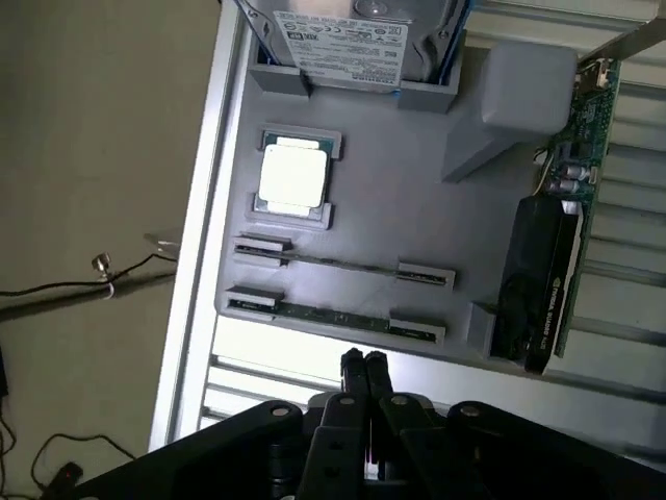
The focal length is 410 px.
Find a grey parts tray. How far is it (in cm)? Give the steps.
Pixel: (396, 216)
Edges: (348, 339), (396, 97)
Apparent size = sqrt((396 - 348)^2 + (339 - 97)^2) = 247 px
Actual size: about 16.8 cm
Depth = focal length * actual size / apparent size = 410 * 16.8 / 247 = 27.9 cm
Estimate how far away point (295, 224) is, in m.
0.278
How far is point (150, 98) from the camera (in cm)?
118.6
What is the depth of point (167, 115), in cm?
118.1
